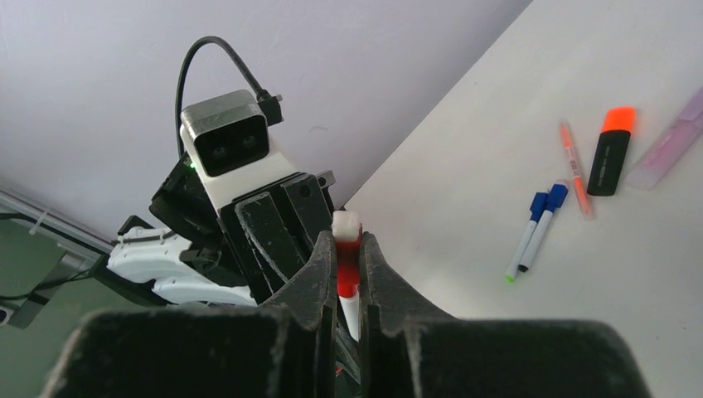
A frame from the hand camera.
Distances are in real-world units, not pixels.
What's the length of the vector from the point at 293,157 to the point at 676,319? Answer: Approximately 57.7 centimetres.
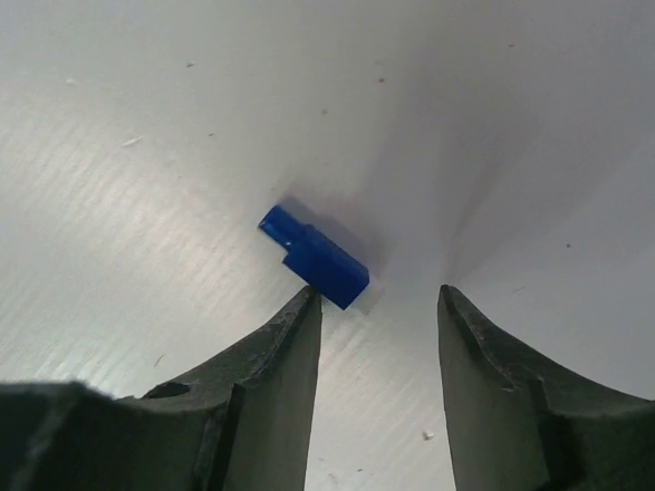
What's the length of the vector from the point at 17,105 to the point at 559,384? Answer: Approximately 14.8 centimetres.
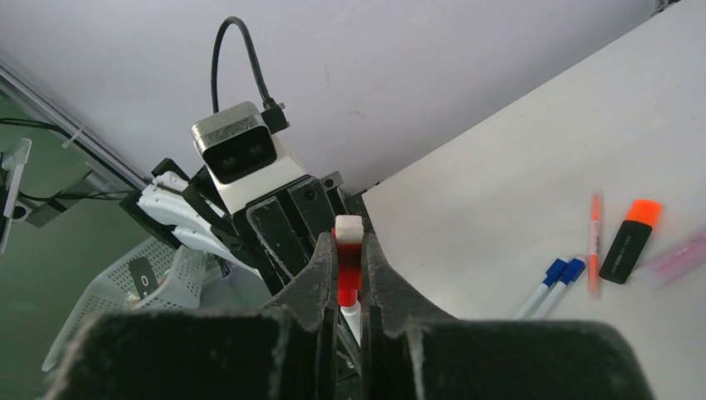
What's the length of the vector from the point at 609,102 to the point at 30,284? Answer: Approximately 144.5 centimetres.
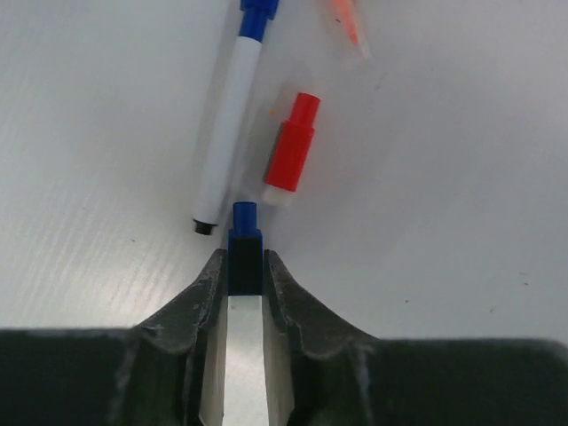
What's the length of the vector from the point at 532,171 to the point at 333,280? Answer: Approximately 9.1 centimetres.
